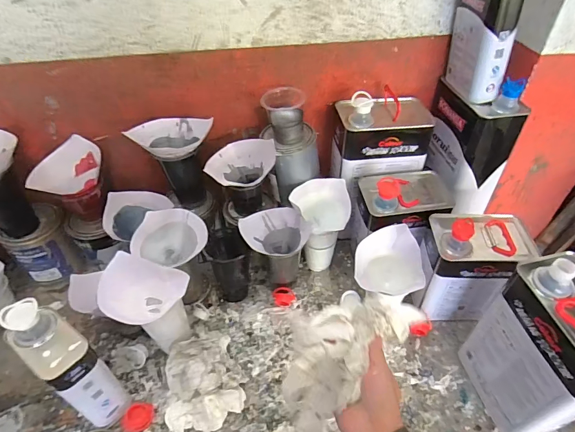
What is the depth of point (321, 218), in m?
0.705
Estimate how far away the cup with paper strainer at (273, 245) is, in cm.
70.6
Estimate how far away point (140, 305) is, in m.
0.561
